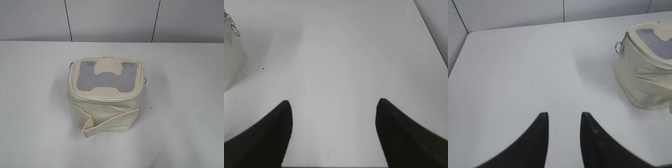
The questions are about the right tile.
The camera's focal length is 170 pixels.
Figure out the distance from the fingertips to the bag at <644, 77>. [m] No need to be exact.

0.28 m

